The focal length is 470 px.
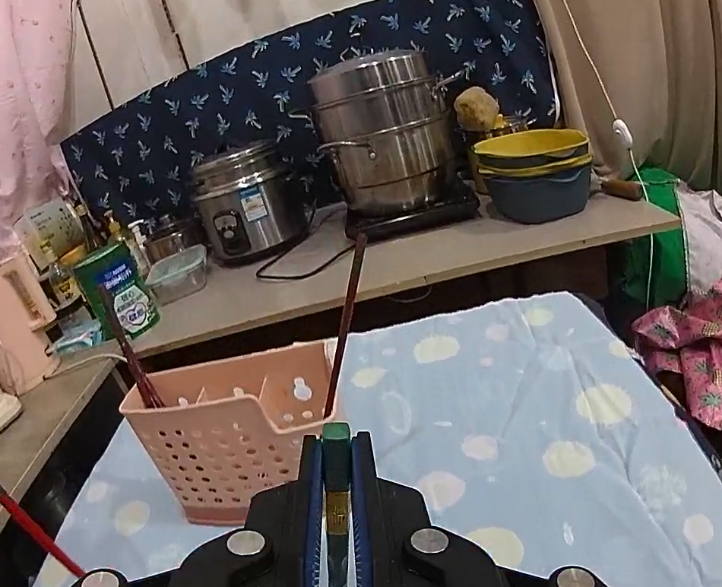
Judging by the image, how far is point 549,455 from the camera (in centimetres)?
38.6

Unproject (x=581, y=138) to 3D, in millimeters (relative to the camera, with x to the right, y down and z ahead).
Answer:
(431, -308, 817)

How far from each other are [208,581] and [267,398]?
1.141 ft

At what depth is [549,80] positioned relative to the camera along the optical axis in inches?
41.27

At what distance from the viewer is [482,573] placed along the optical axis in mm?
62

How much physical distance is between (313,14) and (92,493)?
1292mm

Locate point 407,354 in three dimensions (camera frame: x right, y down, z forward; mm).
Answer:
(60, 78, 603)

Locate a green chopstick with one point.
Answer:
(336, 551)

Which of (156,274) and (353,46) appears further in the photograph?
(353,46)

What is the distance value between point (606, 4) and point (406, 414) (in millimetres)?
1106

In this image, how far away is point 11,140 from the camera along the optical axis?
3.221ft

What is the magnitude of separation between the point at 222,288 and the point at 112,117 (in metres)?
0.706

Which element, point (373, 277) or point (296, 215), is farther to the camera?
point (296, 215)

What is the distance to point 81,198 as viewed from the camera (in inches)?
51.51

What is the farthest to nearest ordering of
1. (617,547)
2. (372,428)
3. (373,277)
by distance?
(373,277), (372,428), (617,547)

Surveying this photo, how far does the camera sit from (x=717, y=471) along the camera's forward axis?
1.009ft

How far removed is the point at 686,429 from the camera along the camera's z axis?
0.355 m

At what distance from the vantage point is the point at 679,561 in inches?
9.64
